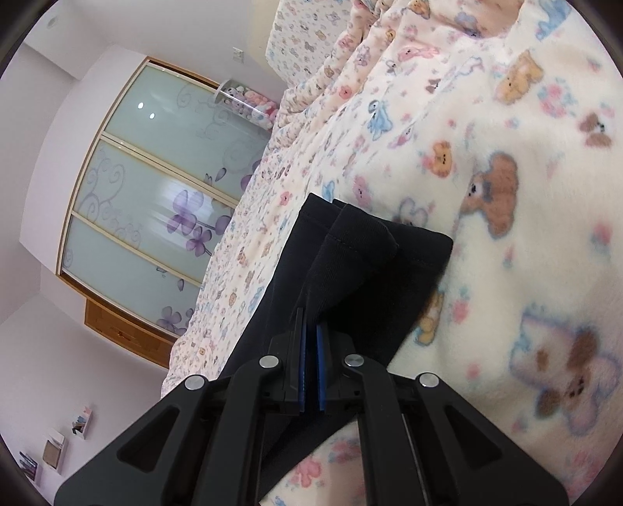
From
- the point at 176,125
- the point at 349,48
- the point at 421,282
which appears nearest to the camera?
the point at 421,282

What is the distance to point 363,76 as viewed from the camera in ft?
1.004

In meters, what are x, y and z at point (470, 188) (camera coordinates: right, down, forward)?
(0.079, -0.032, 0.097)

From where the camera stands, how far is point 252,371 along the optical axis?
0.230 ft

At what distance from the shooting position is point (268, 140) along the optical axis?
207.6cm

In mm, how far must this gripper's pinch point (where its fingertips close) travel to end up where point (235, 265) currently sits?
567

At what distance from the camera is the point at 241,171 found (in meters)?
2.091

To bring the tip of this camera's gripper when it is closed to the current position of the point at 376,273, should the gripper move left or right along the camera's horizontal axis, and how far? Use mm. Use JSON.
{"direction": "right", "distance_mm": 32}

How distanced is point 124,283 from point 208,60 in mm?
2319

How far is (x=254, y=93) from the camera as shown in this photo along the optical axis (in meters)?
1.642

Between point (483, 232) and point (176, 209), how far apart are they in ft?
7.802

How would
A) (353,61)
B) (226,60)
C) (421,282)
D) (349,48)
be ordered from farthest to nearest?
1. (226,60)
2. (349,48)
3. (353,61)
4. (421,282)

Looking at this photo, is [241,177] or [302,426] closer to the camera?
[302,426]

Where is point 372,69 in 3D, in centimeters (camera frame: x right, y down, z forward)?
(8.8, -26.3, 26.0)

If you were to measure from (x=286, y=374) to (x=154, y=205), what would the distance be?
7.956 ft

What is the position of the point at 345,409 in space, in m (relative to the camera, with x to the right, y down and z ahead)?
(0.011, 0.049, 0.064)

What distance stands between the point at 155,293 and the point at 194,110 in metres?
1.883

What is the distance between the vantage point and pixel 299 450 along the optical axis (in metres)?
0.118

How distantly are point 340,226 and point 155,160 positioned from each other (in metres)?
2.413

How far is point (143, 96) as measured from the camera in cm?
155.6

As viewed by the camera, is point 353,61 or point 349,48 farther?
point 349,48

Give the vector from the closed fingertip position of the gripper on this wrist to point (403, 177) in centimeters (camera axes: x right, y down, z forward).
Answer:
(6.1, -8.8, 1.9)

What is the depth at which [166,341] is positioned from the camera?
2.189 metres

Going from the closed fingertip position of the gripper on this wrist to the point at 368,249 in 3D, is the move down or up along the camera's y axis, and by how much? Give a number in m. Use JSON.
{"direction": "up", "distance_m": 0.039}

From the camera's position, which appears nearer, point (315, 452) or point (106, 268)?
point (315, 452)

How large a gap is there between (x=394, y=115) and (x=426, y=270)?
5.85 inches

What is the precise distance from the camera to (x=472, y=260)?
0.087m
